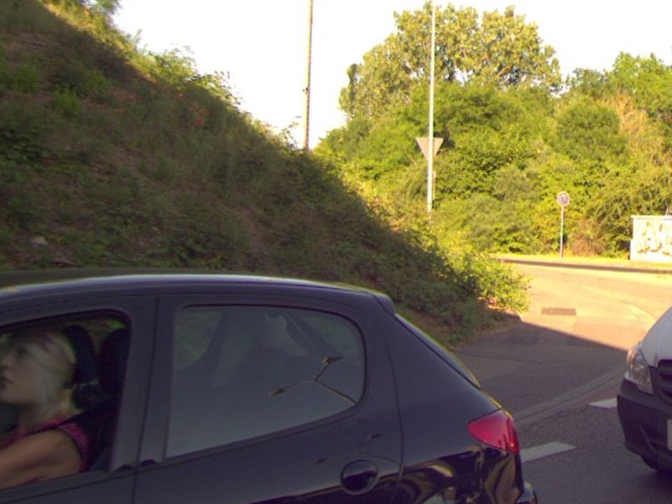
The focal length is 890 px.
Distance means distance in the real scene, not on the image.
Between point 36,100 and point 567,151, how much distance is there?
1530 inches

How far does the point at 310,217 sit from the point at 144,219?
2069 millimetres

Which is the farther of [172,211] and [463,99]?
[463,99]

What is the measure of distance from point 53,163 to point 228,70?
635 centimetres

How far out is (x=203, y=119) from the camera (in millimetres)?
13847

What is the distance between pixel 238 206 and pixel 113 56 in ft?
12.1

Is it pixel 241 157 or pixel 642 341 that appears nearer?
pixel 642 341

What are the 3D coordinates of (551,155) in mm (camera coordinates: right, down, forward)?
(11438, -4902, 46260)

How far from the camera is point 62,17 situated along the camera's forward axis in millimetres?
14991

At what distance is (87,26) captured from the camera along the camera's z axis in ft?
50.0

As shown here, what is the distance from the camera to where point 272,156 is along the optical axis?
1312cm

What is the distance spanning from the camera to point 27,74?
40.5 ft

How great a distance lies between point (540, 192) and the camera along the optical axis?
45894 millimetres

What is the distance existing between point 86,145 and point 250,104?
258 inches

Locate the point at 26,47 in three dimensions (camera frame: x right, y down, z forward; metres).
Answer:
(-4.20, -2.77, 13.56)

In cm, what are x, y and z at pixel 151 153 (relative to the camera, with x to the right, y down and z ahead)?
(-230, -123, 1219)

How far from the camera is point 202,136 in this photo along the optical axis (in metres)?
13.0

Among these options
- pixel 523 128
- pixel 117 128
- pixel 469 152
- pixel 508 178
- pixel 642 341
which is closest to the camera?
pixel 642 341

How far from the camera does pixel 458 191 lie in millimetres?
48732

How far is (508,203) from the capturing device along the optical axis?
45.8m

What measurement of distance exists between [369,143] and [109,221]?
2692 inches

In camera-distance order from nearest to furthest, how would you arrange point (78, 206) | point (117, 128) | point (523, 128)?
point (78, 206)
point (117, 128)
point (523, 128)

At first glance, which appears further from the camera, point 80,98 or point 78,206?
point 80,98
